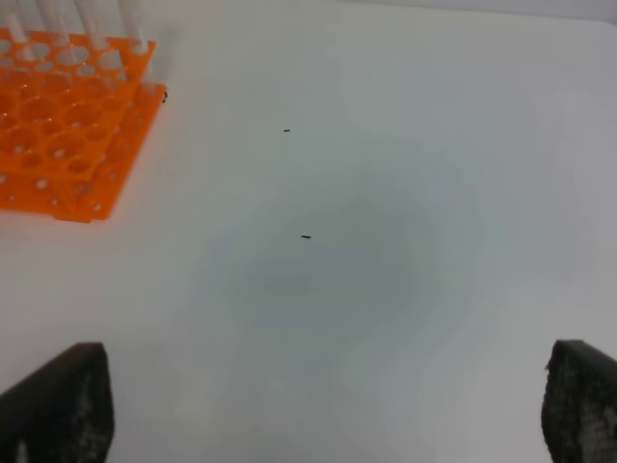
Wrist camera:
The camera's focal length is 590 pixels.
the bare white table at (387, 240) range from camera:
47.2 cm
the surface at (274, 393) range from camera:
39.0 cm
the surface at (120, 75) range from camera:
50.8 cm
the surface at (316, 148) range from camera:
53.8 cm
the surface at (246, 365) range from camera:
40.3 cm
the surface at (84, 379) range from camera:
10.6 cm
